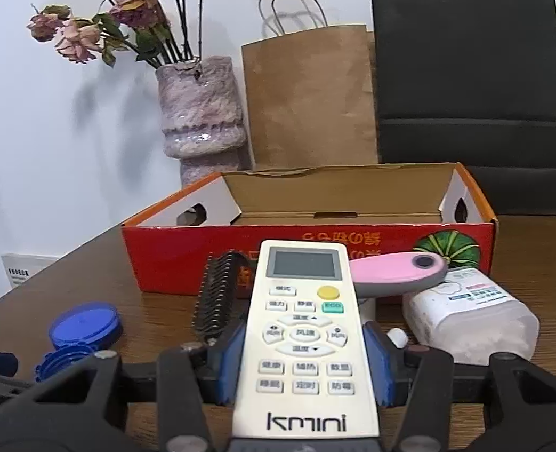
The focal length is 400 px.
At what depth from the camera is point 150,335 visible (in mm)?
306

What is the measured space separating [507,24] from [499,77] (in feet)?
0.241

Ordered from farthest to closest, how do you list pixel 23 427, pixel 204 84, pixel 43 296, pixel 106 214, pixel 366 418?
pixel 106 214, pixel 204 84, pixel 43 296, pixel 366 418, pixel 23 427

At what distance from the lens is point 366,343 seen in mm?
116

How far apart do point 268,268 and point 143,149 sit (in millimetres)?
676

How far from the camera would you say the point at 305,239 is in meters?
0.301

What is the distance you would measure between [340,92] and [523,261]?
1.105 feet

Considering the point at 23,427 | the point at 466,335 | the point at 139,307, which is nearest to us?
the point at 23,427

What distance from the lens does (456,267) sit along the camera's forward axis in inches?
10.72

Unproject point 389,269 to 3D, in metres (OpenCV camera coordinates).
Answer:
(0.071, 0.028, 0.245)

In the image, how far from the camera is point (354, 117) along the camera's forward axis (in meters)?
0.537

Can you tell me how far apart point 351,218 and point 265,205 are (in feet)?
0.402

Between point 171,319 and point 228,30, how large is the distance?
51.1 centimetres

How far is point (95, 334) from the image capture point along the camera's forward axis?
11.33 inches

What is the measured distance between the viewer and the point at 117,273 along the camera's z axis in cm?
43.9

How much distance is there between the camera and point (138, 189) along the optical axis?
802mm

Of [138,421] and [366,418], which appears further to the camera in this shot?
[138,421]

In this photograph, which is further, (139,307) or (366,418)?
(139,307)

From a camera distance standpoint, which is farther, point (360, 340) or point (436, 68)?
point (436, 68)

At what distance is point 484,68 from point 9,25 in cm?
110.4

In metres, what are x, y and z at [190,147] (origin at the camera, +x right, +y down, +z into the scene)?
(-0.132, -0.117, 0.574)

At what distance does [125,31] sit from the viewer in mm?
595

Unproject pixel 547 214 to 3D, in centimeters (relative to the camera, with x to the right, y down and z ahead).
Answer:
(35.6, -1.7, 43.9)
